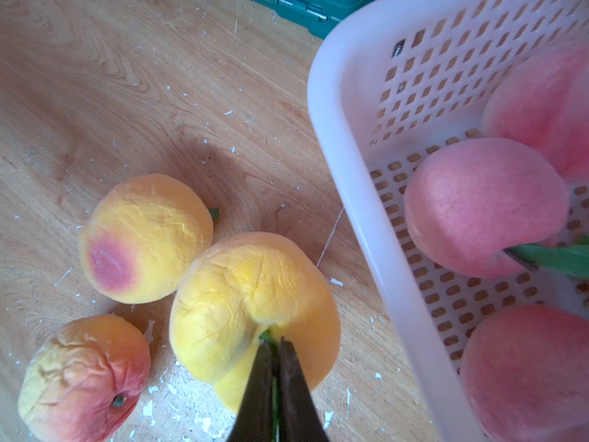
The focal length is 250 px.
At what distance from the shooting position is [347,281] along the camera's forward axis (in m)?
0.199

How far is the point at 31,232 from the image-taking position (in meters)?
0.211

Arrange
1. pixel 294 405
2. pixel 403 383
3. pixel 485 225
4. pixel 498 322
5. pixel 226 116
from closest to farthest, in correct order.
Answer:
1. pixel 294 405
2. pixel 485 225
3. pixel 498 322
4. pixel 403 383
5. pixel 226 116

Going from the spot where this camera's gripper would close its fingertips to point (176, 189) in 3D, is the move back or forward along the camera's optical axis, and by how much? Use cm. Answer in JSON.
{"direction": "forward", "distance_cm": 5.5}

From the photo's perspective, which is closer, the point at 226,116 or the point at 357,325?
the point at 357,325

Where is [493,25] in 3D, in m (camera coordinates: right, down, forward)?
(0.104, -0.096, 0.137)

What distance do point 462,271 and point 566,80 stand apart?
10.4cm

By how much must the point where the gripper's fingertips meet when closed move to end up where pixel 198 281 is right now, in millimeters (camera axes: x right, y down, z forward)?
(-33, -26, 3)

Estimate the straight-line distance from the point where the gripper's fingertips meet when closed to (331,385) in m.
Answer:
0.122

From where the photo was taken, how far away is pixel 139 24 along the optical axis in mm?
230

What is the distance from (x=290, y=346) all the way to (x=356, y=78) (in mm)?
113

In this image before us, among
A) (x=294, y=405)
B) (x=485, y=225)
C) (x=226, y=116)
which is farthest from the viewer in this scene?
(x=226, y=116)

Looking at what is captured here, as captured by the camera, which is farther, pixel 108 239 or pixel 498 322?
pixel 498 322

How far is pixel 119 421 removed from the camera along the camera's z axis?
0.156 meters

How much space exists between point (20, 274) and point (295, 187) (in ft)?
0.852

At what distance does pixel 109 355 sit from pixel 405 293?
172mm

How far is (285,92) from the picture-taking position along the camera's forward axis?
0.719ft

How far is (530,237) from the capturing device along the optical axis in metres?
0.128

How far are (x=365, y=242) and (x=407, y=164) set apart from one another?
0.133 metres

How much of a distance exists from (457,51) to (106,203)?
0.213m

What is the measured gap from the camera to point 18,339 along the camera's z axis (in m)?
0.201

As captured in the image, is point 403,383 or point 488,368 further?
point 403,383

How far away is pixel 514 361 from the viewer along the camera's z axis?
0.440ft

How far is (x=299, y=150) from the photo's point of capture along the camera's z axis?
0.697ft

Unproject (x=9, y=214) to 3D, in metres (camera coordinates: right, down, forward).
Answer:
(-0.270, -0.006, 0.213)

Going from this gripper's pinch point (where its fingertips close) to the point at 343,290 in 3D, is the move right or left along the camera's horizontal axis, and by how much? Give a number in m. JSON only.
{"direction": "right", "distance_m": 0.045}

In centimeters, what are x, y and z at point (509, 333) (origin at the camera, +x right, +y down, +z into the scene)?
(11.5, 5.6, 14.4)
